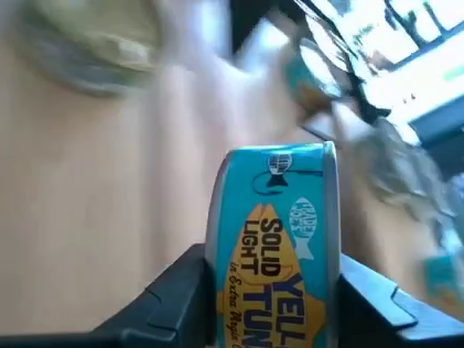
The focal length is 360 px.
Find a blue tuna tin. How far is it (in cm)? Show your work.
Location: (276, 287)
Edges: (211, 269), (337, 269)
Span in pixels = 337 - 211 = 126 px
Physical span ≈ 2.9 cm
Depth = focal length * physical span / span in pixels = 360 * 2.9 / 126 = 8.3 cm
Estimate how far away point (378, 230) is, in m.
0.33
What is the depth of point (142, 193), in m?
0.21
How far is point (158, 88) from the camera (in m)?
0.25
